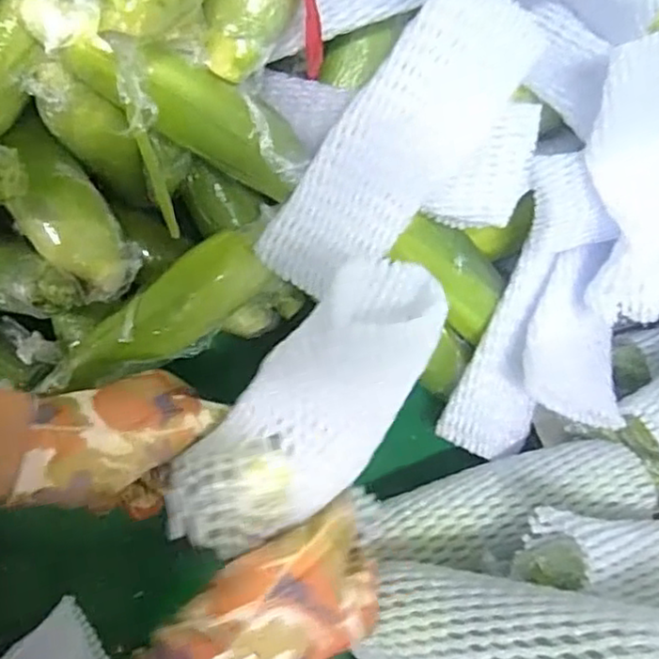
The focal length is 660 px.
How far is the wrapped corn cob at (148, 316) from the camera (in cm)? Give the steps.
Edges: (52, 392), (259, 225)
Physical size ≈ 18.6 cm
Size in the image = sqrt((259 - 52)^2 + (392 - 225)^2) = 266 px
Depth = focal length * physical size / size in the image = 660 * 18.6 / 266 = 46.2 cm
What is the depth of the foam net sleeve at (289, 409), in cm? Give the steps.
Edges: (432, 277), (199, 548)
Physical size ≈ 16.3 cm
Size in the image = sqrt((432 - 199)^2 + (548 - 277)^2) = 357 px
Depth = focal length * physical size / size in the image = 660 * 16.3 / 357 = 30.1 cm
